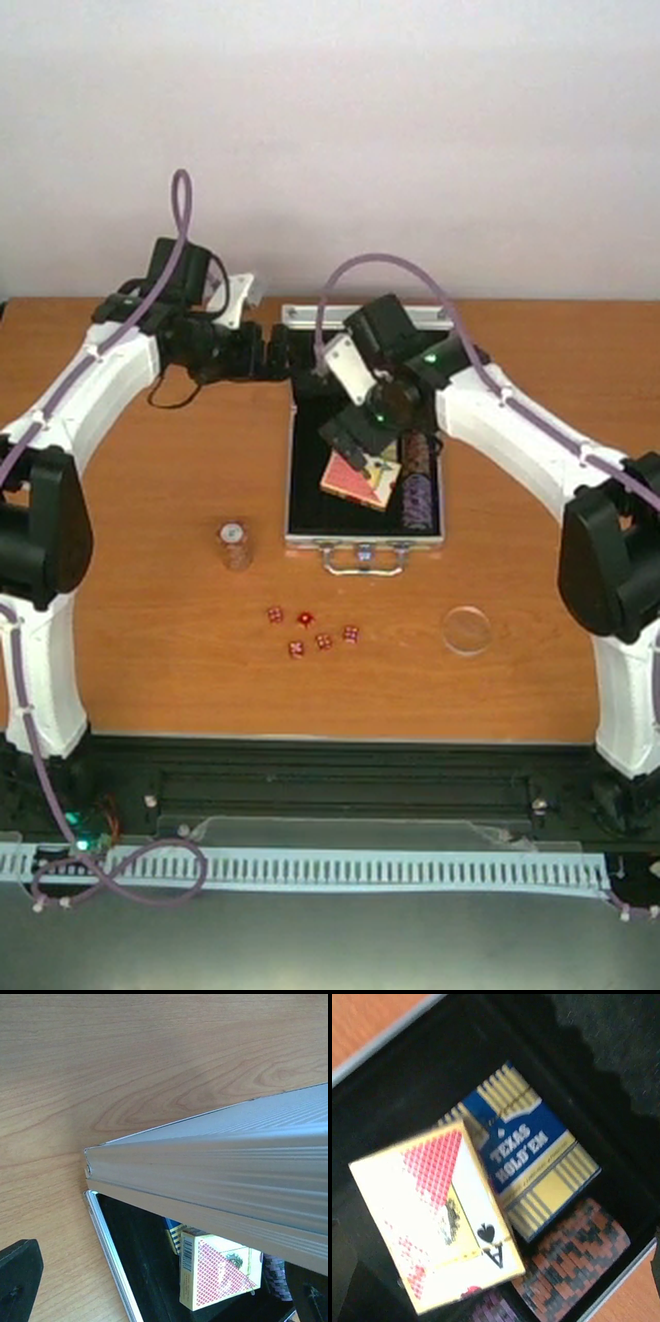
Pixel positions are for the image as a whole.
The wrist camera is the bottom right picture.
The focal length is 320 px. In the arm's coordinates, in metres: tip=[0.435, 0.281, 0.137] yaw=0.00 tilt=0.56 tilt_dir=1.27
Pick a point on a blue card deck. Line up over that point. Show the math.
Blue card deck: at (520, 1150)
Where the gripper would land: (476, 1200)
Error right in the picture ≈ 0.029 m
Error up in the picture ≈ 0.026 m
Picture right, in the arm's axes = (cos(yaw), sin(yaw)) = (cos(0.00), sin(0.00)) = (1.000, 0.000)
Picture up, in the arm's axes = (-sin(yaw), cos(yaw)) = (0.000, 1.000)
Move = error right × picture right + error up × picture up = 0.029 × (1.000, 0.000) + 0.026 × (0.000, 1.000) = (0.029, 0.026) m
New position = tip + move = (0.435, 0.281) + (0.029, 0.026) = (0.464, 0.307) m
Distance to move = √(0.029² + 0.026²) = 0.039 m
Lined up before moving (within 0.02 m)? 0.039 ≥ 0.02, so no
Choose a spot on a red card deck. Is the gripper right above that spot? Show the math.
Red card deck: at (434, 1216)
Where the gripper would land: (476, 1200)
Error right in the picture ≈ -0.021 m
Error up in the picture ≈ -0.009 m
Picture right, in the arm's axes = (cos(yaw), sin(yaw)) = (cos(0.00), sin(0.00)) = (1.000, 0.000)
Picture up, in the arm's axes = (-sin(yaw), cos(yaw)) = (0.000, 1.000)
Move = error right × picture right + error up × picture up = -0.021 × (1.000, 0.000) + (-0.009) × (0.000, 1.000) = (-0.021, -0.009) m
New position = tip + move = (0.435, 0.281) + (-0.021, -0.009) = (0.414, 0.272) m
Distance to move = √((-0.021)² + (-0.009)²) = 0.023 m
Lined up (within 0.02 m)? 0.023 ≥ 0.02, so no
